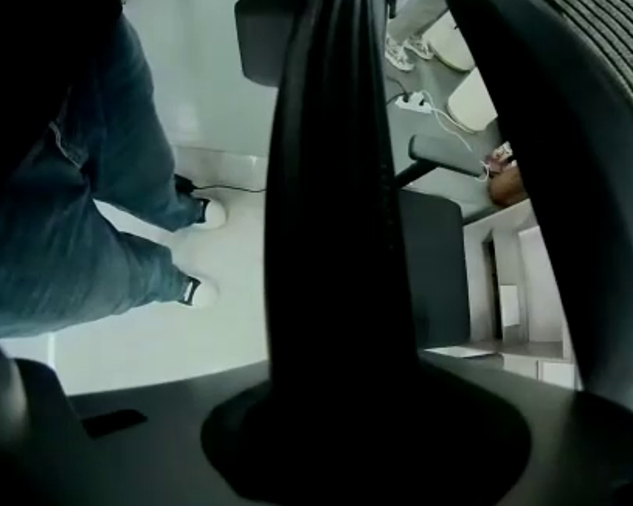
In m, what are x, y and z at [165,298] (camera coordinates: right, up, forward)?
(-0.575, -0.175, 0.842)

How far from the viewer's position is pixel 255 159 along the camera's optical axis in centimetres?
107.9

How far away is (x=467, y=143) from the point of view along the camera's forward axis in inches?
43.64

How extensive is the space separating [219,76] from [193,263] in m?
0.956

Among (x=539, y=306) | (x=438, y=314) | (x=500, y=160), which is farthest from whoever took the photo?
(x=500, y=160)

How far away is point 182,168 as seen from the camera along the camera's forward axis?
102.4 cm

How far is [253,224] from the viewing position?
106.2cm

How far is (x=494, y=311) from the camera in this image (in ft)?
3.620

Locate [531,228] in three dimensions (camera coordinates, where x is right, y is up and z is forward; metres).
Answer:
(1.084, 0.109, 0.882)

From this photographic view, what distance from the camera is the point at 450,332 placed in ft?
2.061

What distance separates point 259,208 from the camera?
3.532ft

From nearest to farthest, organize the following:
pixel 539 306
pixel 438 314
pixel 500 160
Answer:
pixel 438 314
pixel 539 306
pixel 500 160

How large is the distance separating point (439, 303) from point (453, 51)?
1.785 m

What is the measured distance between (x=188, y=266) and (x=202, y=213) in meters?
0.234

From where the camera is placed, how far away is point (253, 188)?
1.067m

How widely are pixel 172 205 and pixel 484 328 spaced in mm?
1585

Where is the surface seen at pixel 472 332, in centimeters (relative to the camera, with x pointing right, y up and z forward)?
(83.4, -46.0, 107.7)

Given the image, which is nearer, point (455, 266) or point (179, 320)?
point (455, 266)

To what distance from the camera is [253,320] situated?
998mm

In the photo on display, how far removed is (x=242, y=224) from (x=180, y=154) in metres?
0.466

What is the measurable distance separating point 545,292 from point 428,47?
1.763 meters

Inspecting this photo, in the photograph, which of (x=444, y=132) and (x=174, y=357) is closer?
(x=174, y=357)

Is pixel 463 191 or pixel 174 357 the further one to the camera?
pixel 463 191
